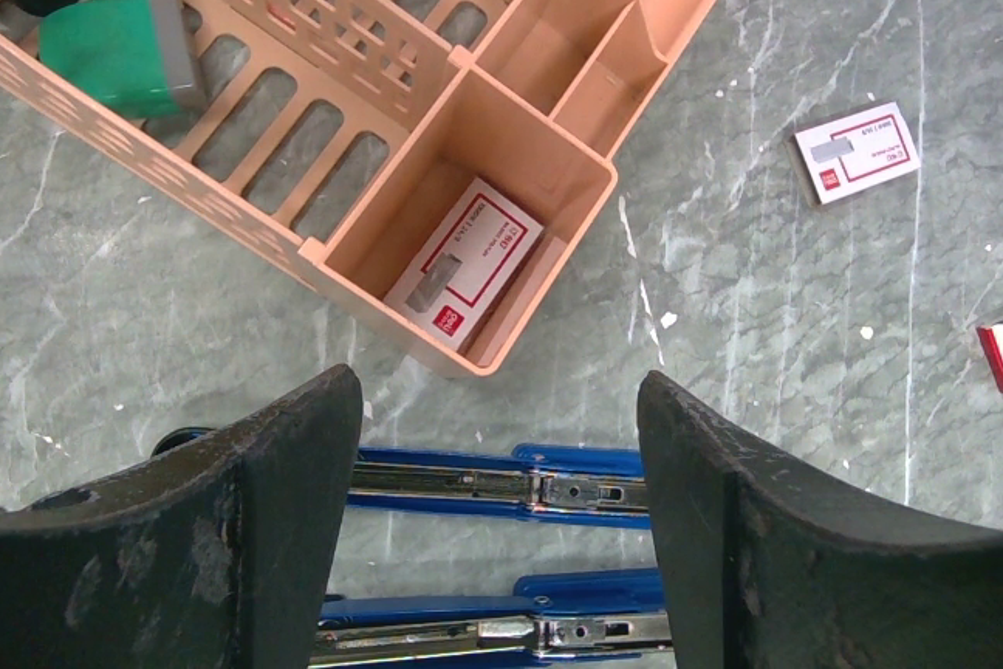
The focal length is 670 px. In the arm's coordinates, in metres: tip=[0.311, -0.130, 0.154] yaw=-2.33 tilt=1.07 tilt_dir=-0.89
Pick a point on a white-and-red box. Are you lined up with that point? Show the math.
White-and-red box: at (479, 247)
Going straight down, the gripper lands at: (431, 396)
Error right in the picture ≈ 0.016 m
Error up in the picture ≈ 0.063 m
Picture right, in the arm's axes = (cos(yaw), sin(yaw)) = (cos(-2.33), sin(-2.33)) = (-0.688, -0.725)
Picture up, in the arm's axes = (-sin(yaw), cos(yaw)) = (0.725, -0.688)
Move = error right · picture right + error up · picture up = 0.016 · (-0.688, -0.725) + 0.063 · (0.725, -0.688) = (0.035, -0.055) m
New position = tip + move = (0.311, -0.130) + (0.035, -0.055) = (0.346, -0.185) m
Distance to move = √(0.035² + (-0.055)²) = 0.065 m
Lined up (within 0.02 m)? 0.065 ≥ 0.02, so no
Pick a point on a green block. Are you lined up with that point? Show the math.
Green block: at (113, 41)
Going straight down, the gripper lands at: (431, 396)
Error right in the picture ≈ -0.129 m
Error up in the picture ≈ 0.130 m
Picture right, in the arm's axes = (cos(yaw), sin(yaw)) = (cos(-2.33), sin(-2.33)) = (-0.688, -0.725)
Picture up, in the arm's axes = (-sin(yaw), cos(yaw)) = (0.725, -0.688)
Move = error right · picture right + error up · picture up = -0.129 · (-0.688, -0.725) + 0.130 · (0.725, -0.688) = (0.183, 0.004) m
New position = tip + move = (0.311, -0.130) + (0.183, 0.004) = (0.494, -0.126) m
Distance to move = √(0.183² + 0.004²) = 0.183 m
Lined up (within 0.02 m)? 0.183 ≥ 0.02, so no
